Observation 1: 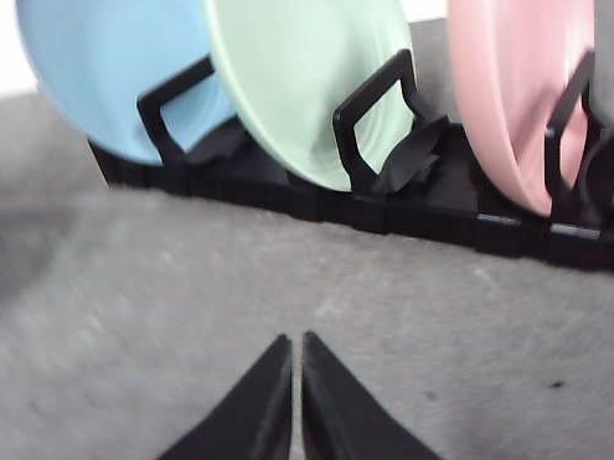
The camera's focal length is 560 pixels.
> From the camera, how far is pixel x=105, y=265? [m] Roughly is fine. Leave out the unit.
0.38
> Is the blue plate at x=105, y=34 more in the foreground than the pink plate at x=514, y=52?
No
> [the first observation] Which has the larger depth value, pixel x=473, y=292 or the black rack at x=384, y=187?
black rack at x=384, y=187
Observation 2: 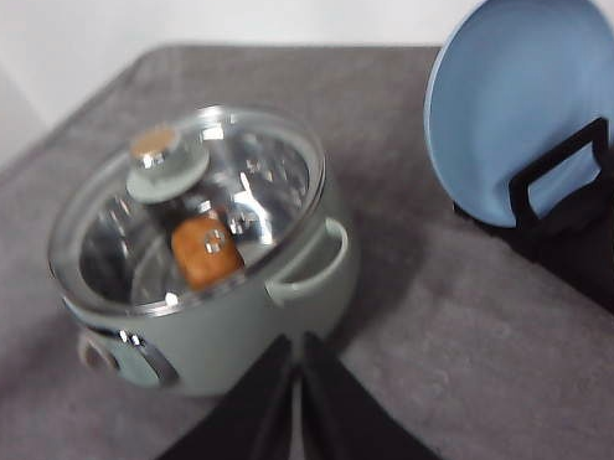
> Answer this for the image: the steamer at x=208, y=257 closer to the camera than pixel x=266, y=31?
Yes
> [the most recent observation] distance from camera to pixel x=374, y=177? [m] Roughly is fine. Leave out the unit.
0.62
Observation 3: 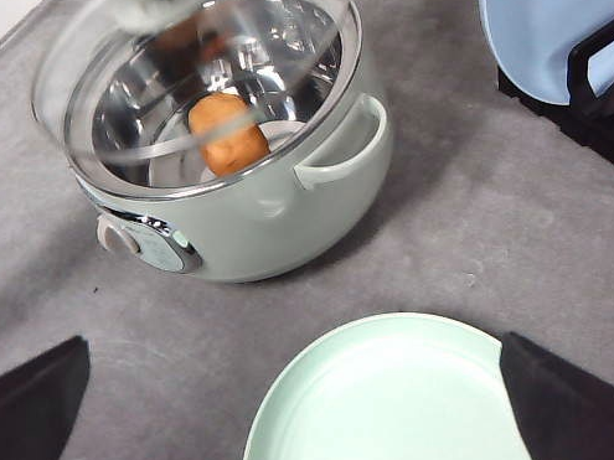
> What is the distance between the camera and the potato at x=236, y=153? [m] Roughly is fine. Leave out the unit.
0.43
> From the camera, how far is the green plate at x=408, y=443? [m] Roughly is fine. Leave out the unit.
0.36
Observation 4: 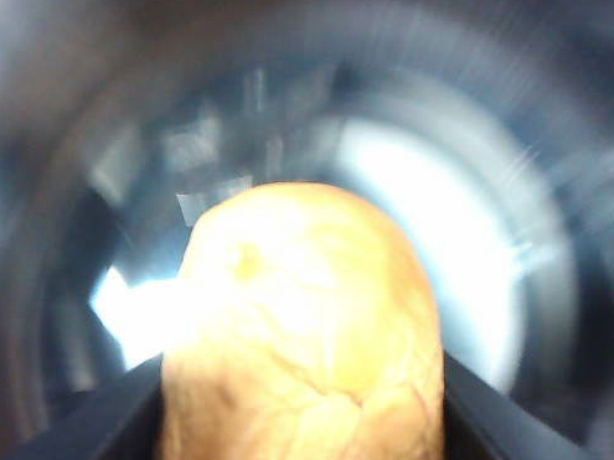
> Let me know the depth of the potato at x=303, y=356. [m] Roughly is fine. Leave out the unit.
0.08
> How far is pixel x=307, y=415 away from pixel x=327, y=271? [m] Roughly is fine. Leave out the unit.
0.02
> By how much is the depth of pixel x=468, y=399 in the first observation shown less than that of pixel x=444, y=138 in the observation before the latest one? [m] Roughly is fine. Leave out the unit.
0.24
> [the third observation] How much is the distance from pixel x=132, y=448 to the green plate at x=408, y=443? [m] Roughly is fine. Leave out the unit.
0.20
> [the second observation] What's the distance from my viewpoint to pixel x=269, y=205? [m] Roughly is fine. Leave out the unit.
0.54
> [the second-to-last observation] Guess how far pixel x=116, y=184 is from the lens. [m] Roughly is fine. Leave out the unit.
0.39
